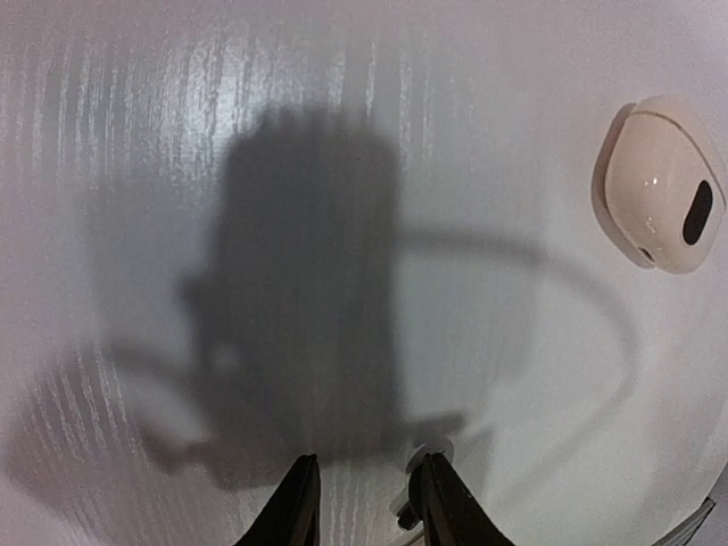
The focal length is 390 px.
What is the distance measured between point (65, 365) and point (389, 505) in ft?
0.33

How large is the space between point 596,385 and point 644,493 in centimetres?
14.5

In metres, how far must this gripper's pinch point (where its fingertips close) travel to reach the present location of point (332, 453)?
0.01

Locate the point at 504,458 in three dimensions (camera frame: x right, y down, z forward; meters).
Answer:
(0.047, 0.063, 0.115)

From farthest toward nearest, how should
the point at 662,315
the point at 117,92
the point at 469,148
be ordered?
1. the point at 662,315
2. the point at 469,148
3. the point at 117,92

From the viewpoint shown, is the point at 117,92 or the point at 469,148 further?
the point at 469,148

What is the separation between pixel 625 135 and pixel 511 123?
0.04m

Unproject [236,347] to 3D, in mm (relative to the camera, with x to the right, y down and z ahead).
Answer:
(-29, 17, 81)

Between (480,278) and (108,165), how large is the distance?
0.288ft

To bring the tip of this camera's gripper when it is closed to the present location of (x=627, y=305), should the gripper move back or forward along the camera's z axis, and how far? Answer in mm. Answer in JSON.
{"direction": "forward", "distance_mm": 19}

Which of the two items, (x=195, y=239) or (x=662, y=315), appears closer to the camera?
(x=195, y=239)

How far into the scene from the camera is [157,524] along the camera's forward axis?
0.292ft

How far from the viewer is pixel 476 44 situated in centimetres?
7.6

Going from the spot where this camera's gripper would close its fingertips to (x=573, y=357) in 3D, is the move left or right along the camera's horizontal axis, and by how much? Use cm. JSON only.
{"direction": "right", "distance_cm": 6.6}

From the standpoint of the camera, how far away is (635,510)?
0.18 meters

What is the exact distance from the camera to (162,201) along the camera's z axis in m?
0.07

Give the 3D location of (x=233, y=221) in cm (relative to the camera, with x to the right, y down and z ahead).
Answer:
(-2.6, -1.0, 7.4)

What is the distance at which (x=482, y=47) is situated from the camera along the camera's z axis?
0.08m

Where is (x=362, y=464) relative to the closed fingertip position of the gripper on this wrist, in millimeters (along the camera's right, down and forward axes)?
(-2, 1, 6)

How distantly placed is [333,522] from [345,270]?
82 millimetres

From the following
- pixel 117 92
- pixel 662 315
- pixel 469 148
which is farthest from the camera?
pixel 662 315

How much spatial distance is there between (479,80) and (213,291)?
0.247 ft

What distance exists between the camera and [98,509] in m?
0.08

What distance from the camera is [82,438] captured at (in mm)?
76

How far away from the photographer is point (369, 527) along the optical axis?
10.9cm

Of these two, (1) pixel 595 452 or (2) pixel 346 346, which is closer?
(2) pixel 346 346

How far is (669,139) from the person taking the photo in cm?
7.5
